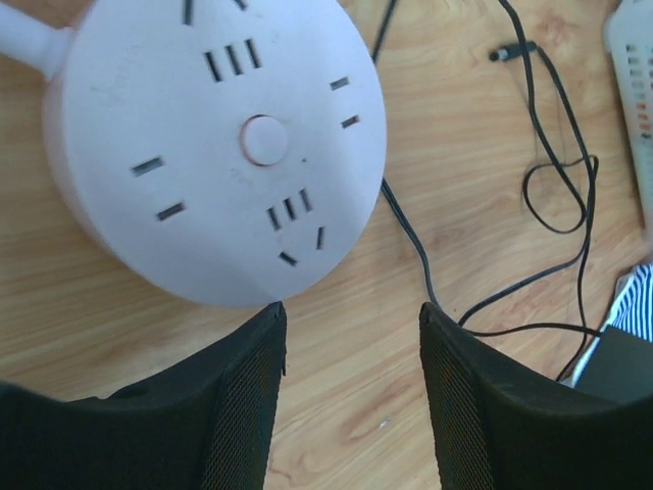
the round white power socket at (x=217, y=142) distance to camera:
11.9 centimeters.
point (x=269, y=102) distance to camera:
12.6 centimeters.
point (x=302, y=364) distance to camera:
19.1 centimeters.
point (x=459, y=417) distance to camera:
8.6 centimeters.
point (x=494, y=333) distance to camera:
29.0 centimeters.
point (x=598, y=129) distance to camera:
33.7 centimeters.
